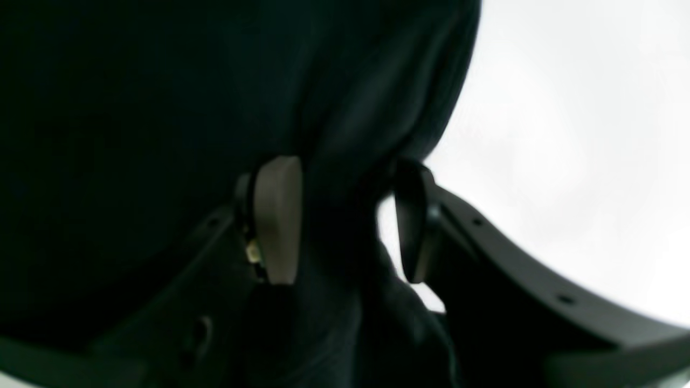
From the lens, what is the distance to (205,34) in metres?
0.13

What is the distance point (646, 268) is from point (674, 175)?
48 mm

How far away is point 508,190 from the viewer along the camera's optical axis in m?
0.14

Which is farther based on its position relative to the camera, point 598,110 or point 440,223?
point 598,110

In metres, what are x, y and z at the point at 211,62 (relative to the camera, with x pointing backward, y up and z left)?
(-0.127, 0.057, 0.058)

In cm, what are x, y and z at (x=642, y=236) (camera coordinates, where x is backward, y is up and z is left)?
(-14.5, -2.1, -14.7)

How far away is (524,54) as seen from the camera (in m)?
0.14

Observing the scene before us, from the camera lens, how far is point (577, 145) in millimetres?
144

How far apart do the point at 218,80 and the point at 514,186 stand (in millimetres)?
145

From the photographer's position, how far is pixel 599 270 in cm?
14.4

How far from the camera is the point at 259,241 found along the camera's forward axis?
8.9 centimetres

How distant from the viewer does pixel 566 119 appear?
0.14 m

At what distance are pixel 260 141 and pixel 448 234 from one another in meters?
0.09

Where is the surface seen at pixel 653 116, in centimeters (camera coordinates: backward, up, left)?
(-14.5, 3.9, -15.3)

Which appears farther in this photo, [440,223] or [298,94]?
[298,94]

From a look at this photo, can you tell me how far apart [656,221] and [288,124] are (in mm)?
186

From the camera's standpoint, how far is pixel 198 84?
128 mm

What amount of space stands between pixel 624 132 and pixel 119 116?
0.24 metres

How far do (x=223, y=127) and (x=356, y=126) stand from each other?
59 mm

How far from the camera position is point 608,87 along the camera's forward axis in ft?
0.47
